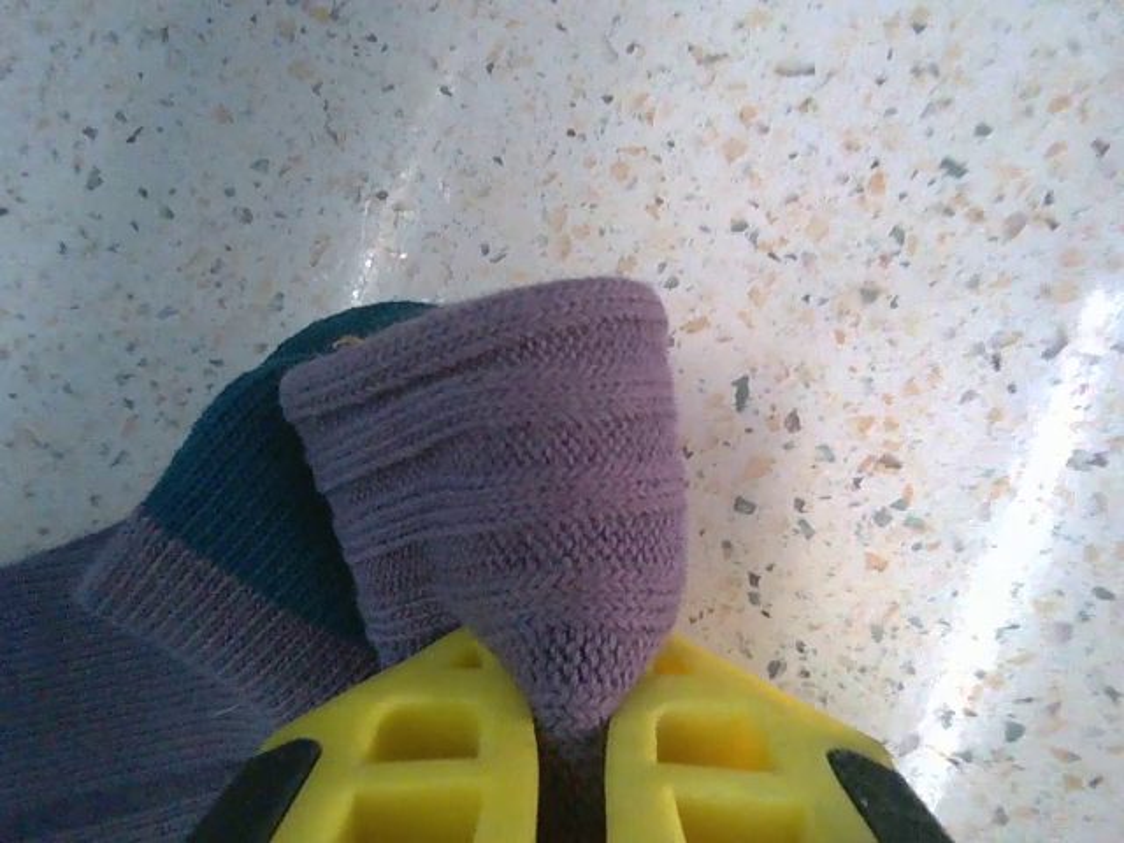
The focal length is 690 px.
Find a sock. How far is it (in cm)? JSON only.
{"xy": [494, 443], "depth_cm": 7.4}
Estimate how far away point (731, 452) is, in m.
0.11
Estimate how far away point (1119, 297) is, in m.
0.10
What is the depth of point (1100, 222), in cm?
10.3
